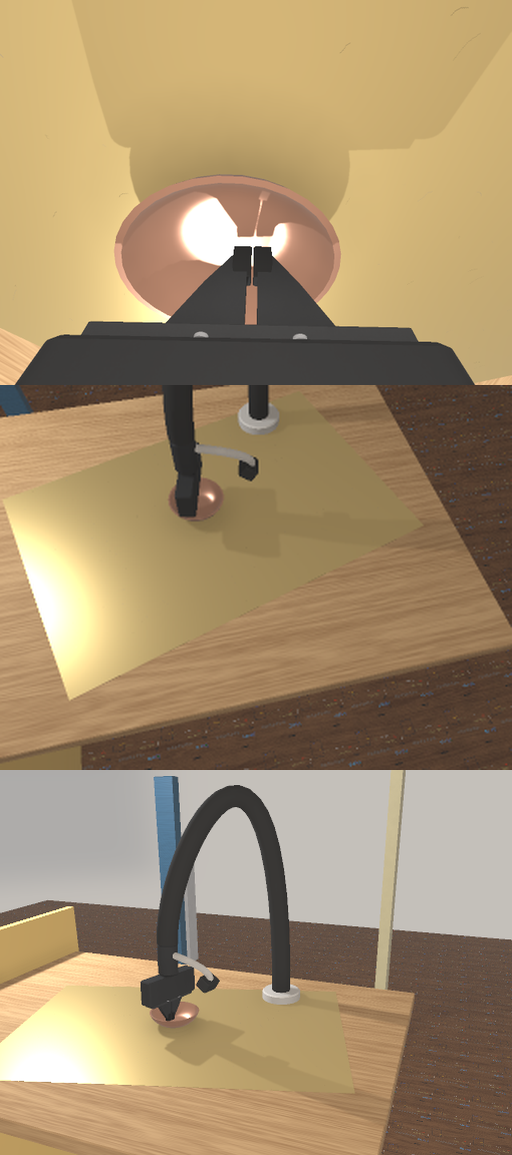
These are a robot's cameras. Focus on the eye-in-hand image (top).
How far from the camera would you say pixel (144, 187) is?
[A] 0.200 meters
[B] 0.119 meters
[B]
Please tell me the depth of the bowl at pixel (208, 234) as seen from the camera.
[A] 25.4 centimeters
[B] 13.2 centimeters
[B]
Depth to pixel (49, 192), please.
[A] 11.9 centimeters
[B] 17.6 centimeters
[A]
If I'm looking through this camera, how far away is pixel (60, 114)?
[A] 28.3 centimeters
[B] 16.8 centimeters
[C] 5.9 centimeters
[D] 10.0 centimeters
[D]
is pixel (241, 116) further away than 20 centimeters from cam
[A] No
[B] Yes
[A]
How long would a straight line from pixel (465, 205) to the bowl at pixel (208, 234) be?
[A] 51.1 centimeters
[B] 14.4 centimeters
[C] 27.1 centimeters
[B]
